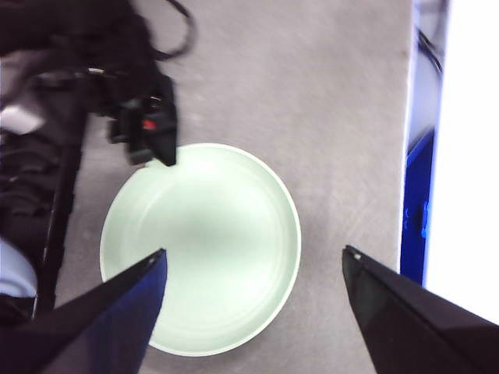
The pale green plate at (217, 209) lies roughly 23.0 centimetres from the fingertips.
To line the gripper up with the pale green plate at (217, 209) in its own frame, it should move 3.9 centimetres left and 7.6 centimetres down.
